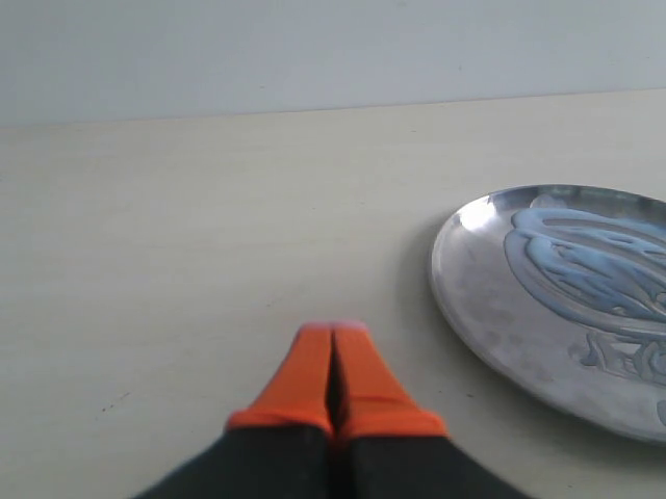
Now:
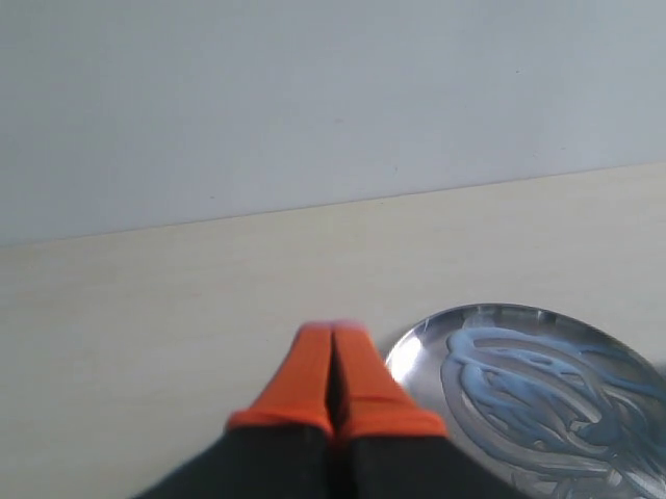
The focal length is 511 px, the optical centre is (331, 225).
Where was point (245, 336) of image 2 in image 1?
[289, 203]
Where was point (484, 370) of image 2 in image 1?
[554, 244]
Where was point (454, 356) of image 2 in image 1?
[519, 230]
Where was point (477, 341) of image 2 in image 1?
[546, 220]
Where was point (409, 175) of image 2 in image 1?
[473, 76]
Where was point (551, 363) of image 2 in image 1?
[632, 242]
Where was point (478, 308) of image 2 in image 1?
[553, 187]
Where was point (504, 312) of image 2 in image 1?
[583, 193]
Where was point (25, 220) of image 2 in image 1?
[73, 93]
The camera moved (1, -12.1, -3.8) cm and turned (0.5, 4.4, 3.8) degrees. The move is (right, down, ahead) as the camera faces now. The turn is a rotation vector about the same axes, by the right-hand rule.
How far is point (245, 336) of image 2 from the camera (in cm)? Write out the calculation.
In image 1: (289, 203)
Lens distortion: small
Corrected for the turn = (289, 203) rotated by (-0.5, -4.4, -3.8) degrees = (248, 211)
Parallax in y = 211 − 336 = -125 px
Pixels from centre = 211 − 225 = -14 px
Depth = (focal length × move down − pixels from centre × move ahead) ÷ parallax = (511 × (-12.1) − (-14) × (-3.8)) ÷ (-125) = (-6183.1 − 53.2) ÷ (-125) = -6236.3 ÷ (-125) = 49.9 cm
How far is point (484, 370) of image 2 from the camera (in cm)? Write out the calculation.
In image 1: (554, 244)
Lens distortion: small
Corrected for the turn = (554, 244) rotated by (-0.5, -4.4, -3.8) degrees = (510, 235)
Parallax in y = 235 − 370 = -135 px
Pixels from centre = 235 − 225 = 10 px
Depth = (focal length × move down − pixels from centre × move ahead) ÷ parallax = (511 × (-12.1) − 10 × (-3.8)) ÷ (-135) = (-6183.1 − (-38)) ÷ (-135) = -6145.1 ÷ (-135) = 45.5 cm
